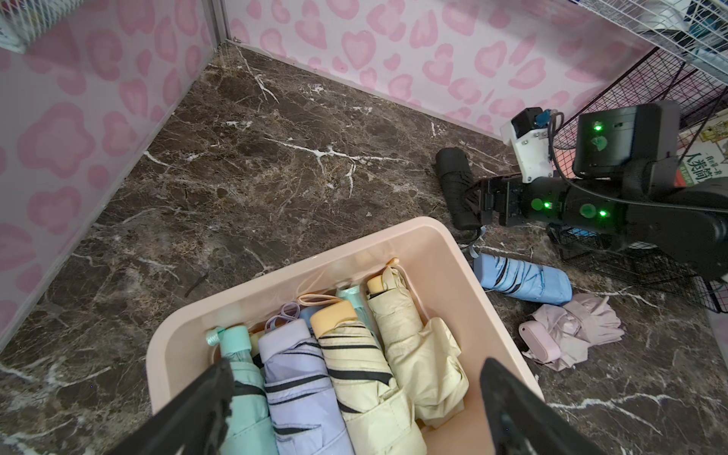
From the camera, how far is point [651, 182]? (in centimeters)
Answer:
22.1 centimeters
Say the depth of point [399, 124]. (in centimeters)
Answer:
54.3 centimeters
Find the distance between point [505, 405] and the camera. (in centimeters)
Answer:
8.0 centimeters
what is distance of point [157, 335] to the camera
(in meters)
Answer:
0.187 meters
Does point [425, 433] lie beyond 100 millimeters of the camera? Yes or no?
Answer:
Yes
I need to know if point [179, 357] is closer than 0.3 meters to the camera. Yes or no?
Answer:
Yes
